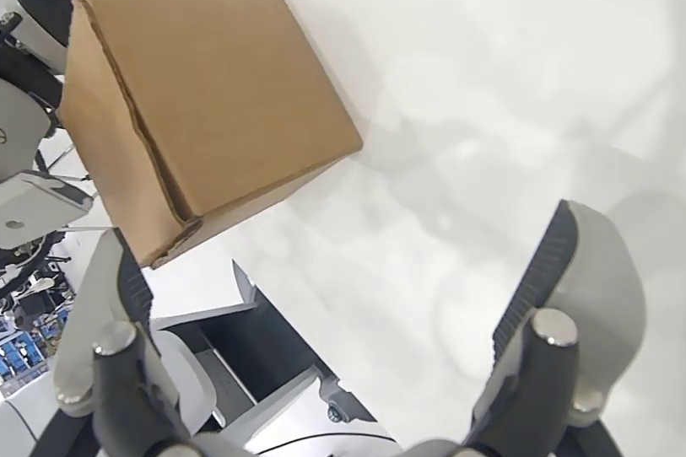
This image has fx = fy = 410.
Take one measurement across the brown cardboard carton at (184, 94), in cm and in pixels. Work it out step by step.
Physical size ≈ 10.4 cm
Opposite edges: (77, 152), (303, 32)
Size in pixels = sqrt((303 - 77)^2 + (152 - 32)^2) = 256 px
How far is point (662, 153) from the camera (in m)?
0.108
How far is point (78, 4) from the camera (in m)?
0.119
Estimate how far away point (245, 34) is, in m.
0.152
